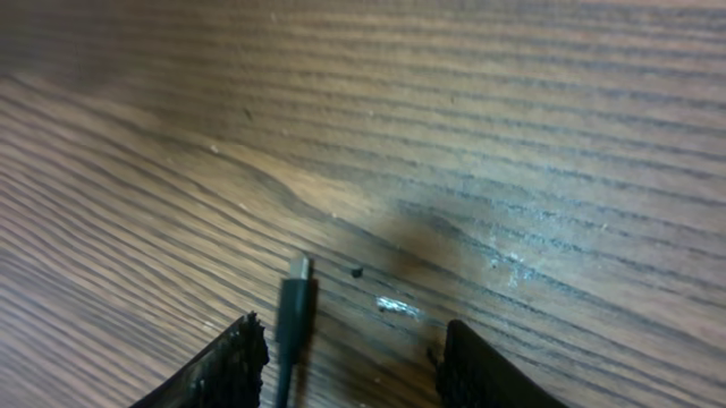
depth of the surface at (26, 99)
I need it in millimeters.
approximately 173 millimeters

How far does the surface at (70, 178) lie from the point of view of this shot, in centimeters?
approximately 15.8 centimeters

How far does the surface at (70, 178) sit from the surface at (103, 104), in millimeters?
approximately 35 millimeters

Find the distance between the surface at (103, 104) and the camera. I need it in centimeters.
approximately 16.2 centimeters

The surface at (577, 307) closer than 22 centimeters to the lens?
yep

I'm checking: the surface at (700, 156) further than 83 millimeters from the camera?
yep

